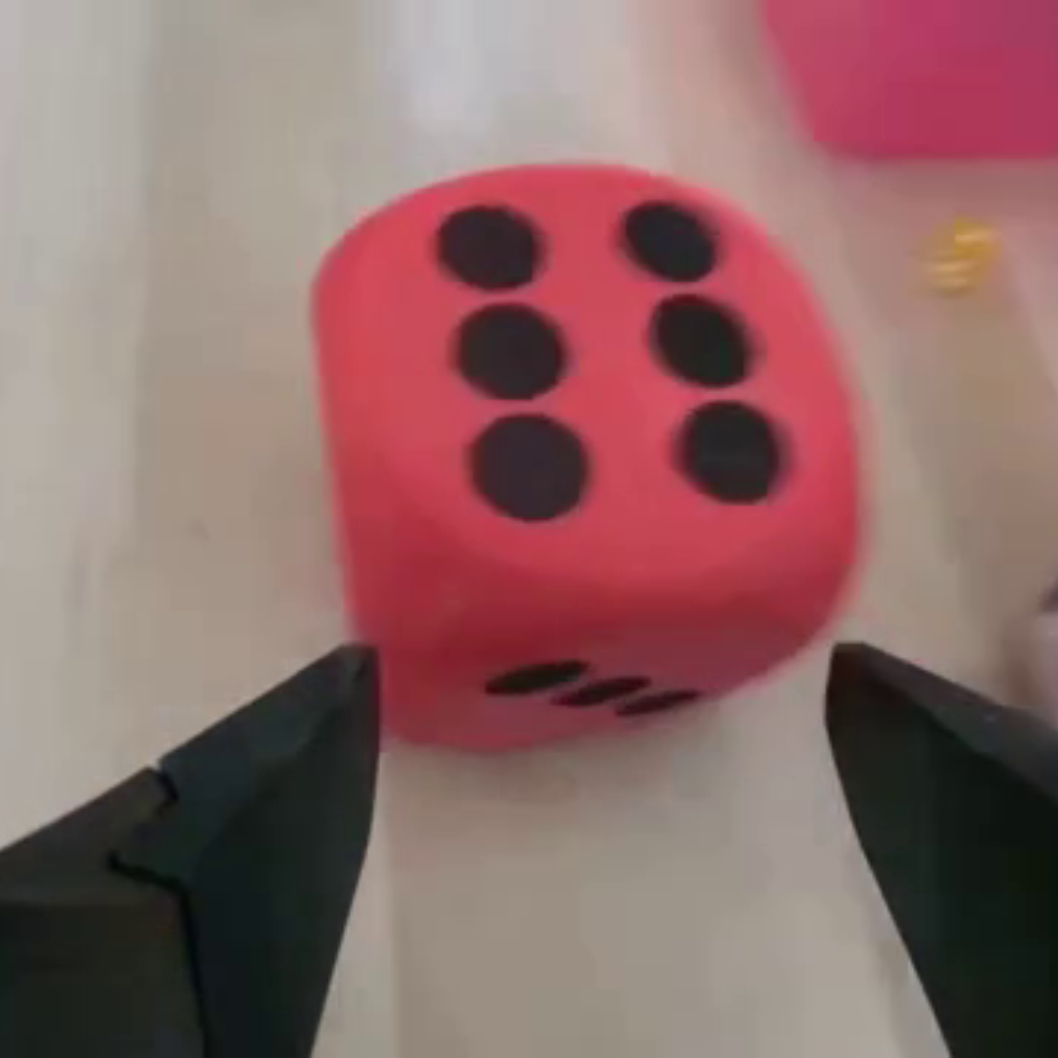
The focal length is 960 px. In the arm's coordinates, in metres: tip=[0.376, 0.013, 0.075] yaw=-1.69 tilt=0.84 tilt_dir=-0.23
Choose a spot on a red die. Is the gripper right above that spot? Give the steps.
Red die: pixel (589, 445)
Where the gripper would land: (526, 821)
Offset right in the picture ≈ -0.001 m
Offset up in the picture ≈ 0.038 m
Picture right, in the arm's axes = (cos(yaw), sin(yaw)) = (cos(-1.69), sin(-1.69)) = (-0.119, -0.993)
Picture up, in the arm's axes = (-sin(yaw), cos(yaw)) = (0.993, -0.119)
Move = offset right × picture right + offset up × picture up = -0.001 × (-0.119, -0.993) + 0.038 × (0.993, -0.119) = (0.038, -0.004) m
Target = tip + move = (0.376, 0.013) + (0.038, -0.004) = (0.414, 0.009) m
Distance to move = √(0.038² + (-0.004)²) = 0.038 m
Lined up (within 0.02 m)? 0.038 ≥ 0.02, so no
